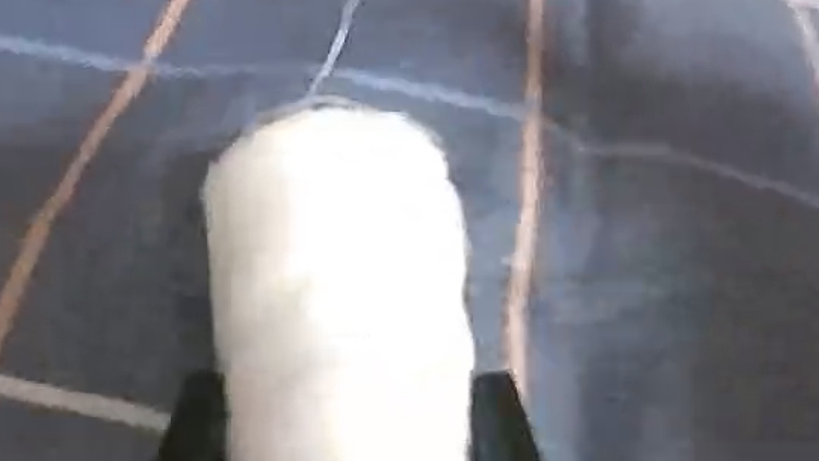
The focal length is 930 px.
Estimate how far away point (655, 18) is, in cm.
24.4
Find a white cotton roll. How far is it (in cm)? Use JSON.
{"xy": [339, 236], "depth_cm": 11.8}
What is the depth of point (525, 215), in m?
0.184
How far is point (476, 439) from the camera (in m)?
0.106
